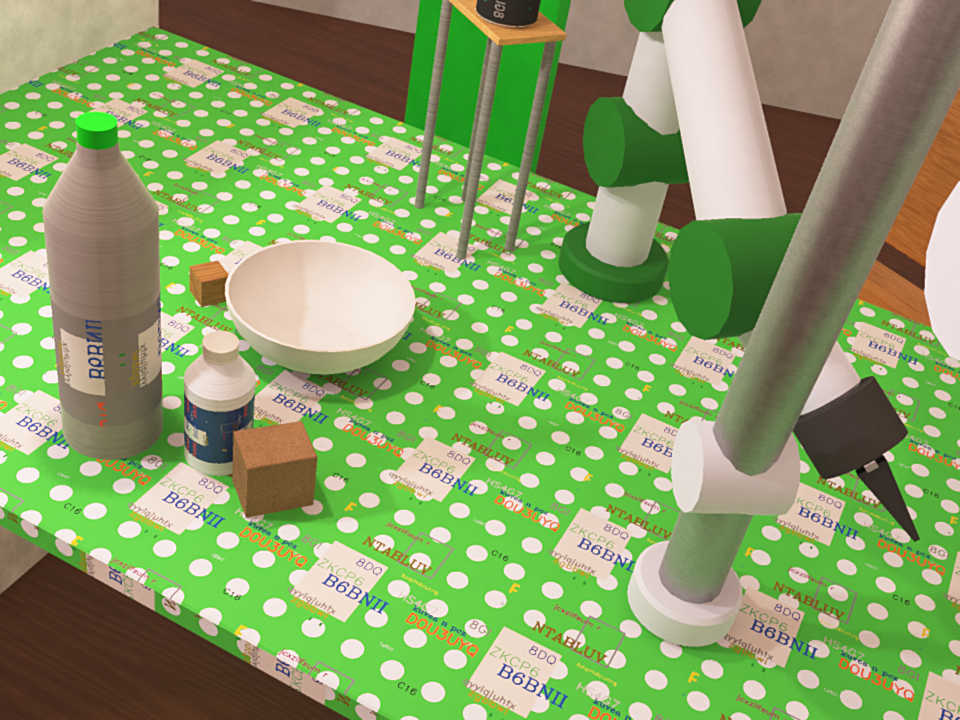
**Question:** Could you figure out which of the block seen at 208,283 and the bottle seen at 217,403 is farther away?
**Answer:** the block

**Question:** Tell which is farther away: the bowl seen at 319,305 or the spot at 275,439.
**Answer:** the bowl seen at 319,305

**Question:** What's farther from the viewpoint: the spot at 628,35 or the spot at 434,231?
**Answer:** the spot at 628,35

